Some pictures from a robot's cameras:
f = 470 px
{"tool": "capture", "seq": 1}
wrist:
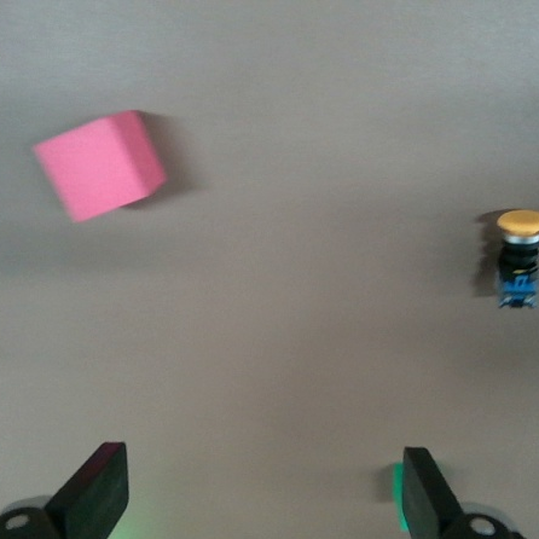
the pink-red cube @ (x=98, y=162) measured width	7.9 centimeters.
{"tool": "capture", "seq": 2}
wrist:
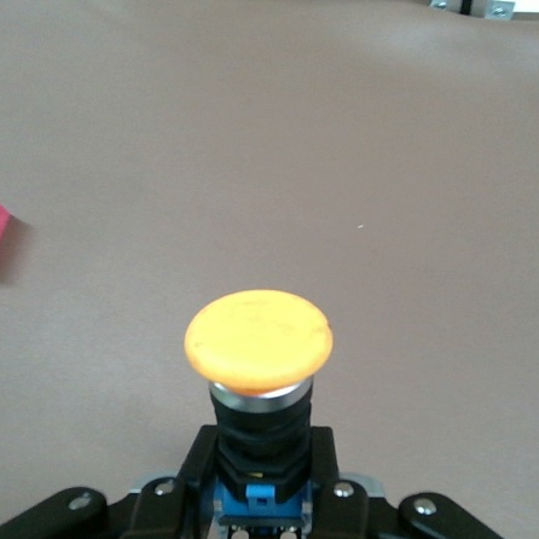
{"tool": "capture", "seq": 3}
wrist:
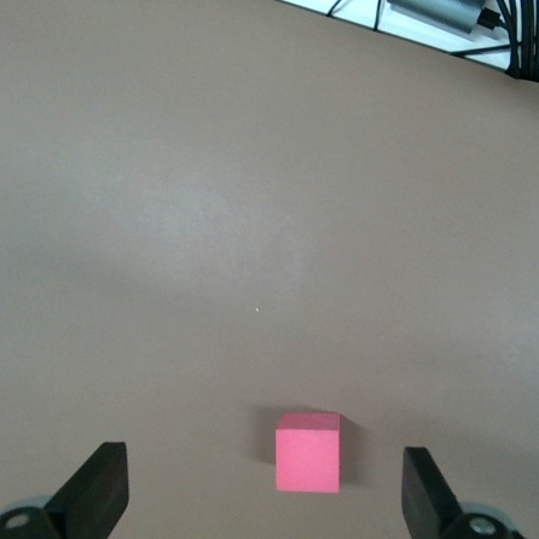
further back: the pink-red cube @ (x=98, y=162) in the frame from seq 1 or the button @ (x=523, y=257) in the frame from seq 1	The button.
